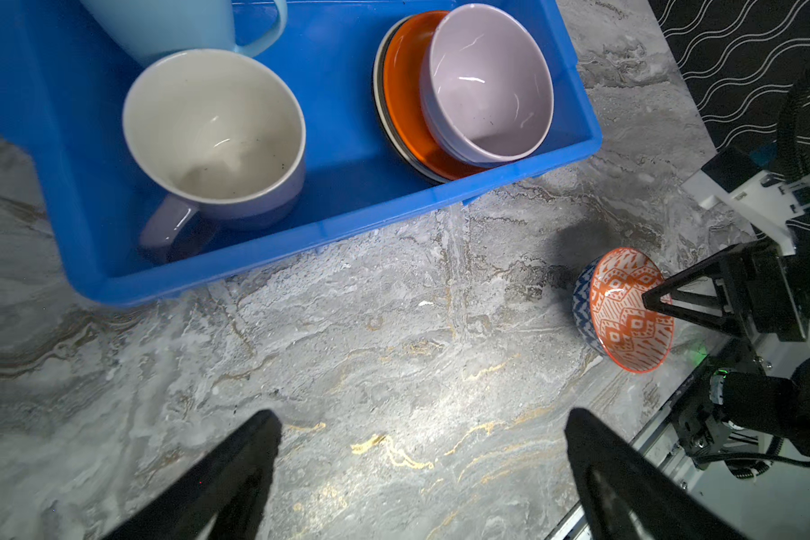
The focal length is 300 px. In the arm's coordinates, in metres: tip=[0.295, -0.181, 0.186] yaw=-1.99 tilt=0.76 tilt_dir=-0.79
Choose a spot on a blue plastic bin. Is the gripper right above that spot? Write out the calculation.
Blue plastic bin: pixel (76, 68)
Where the gripper would land: (354, 366)
Gap right in the picture ≈ -0.168 m
Gap up in the picture ≈ 0.161 m
Picture right, in the arm's axes = (cos(yaw), sin(yaw)) = (cos(-1.99), sin(-1.99)) = (-0.407, -0.913)
Picture up, in the arm's axes = (-sin(yaw), cos(yaw)) = (0.913, -0.407)
Move = gap right · picture right + gap up · picture up = -0.168 · (-0.407, -0.913) + 0.161 · (0.913, -0.407) = (0.215, 0.088) m
Goal = tip + move = (0.295, -0.181) + (0.215, 0.088) = (0.510, -0.093) m
Distance to move = √(0.215² + 0.088²) = 0.232 m
Lined up (within 0.02 m)? 0.232 ≥ 0.02, so no
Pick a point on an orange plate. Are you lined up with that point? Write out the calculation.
Orange plate: pixel (409, 43)
Where the gripper would land: (354, 366)
Gap right in the picture ≈ 0.029 m
Gap up in the picture ≈ 0.255 m
Picture right, in the arm's axes = (cos(yaw), sin(yaw)) = (cos(-1.99), sin(-1.99)) = (-0.407, -0.913)
Picture up, in the arm's axes = (-sin(yaw), cos(yaw)) = (0.913, -0.407)
Move = gap right · picture right + gap up · picture up = 0.029 · (-0.407, -0.913) + 0.255 · (0.913, -0.407) = (0.221, -0.130) m
Goal = tip + move = (0.295, -0.181) + (0.221, -0.130) = (0.516, -0.311) m
Distance to move = √(0.221² + (-0.130)²) = 0.256 m
Lined up (within 0.02 m)? 0.256 ≥ 0.02, so no
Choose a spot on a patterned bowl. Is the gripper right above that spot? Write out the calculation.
Patterned bowl: pixel (628, 332)
Where the gripper would land: (354, 366)
Gap right in the picture ≈ 0.301 m
Gap up in the picture ≈ 0.022 m
Picture right, in the arm's axes = (cos(yaw), sin(yaw)) = (cos(-1.99), sin(-1.99)) = (-0.407, -0.913)
Picture up, in the arm's axes = (-sin(yaw), cos(yaw)) = (0.913, -0.407)
Move = gap right · picture right + gap up · picture up = 0.301 · (-0.407, -0.913) + 0.022 · (0.913, -0.407) = (-0.102, -0.284) m
Goal = tip + move = (0.295, -0.181) + (-0.102, -0.284) = (0.193, -0.465) m
Distance to move = √((-0.102)² + (-0.284)²) = 0.302 m
Lined up (within 0.02 m)? 0.302 ≥ 0.02, so no
